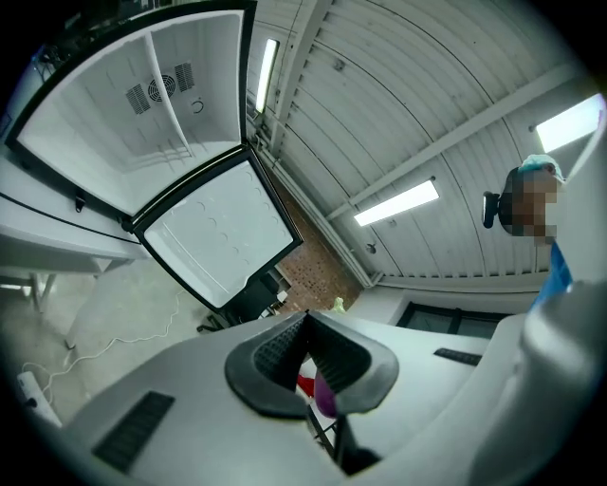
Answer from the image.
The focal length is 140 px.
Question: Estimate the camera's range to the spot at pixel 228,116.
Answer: About 31.4cm

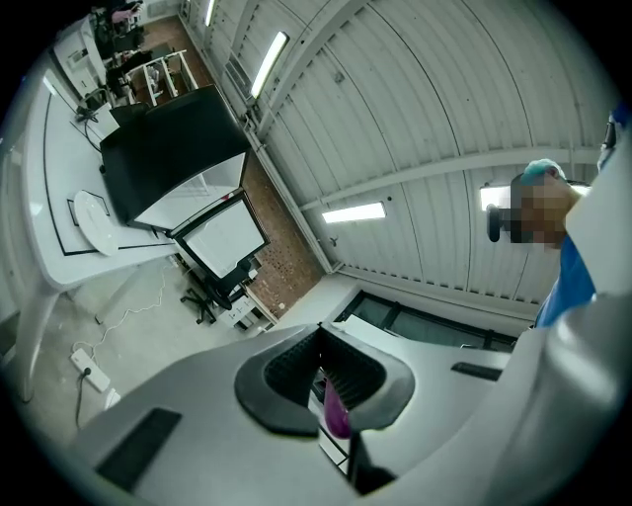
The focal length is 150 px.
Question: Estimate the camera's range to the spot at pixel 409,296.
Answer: About 243.5cm

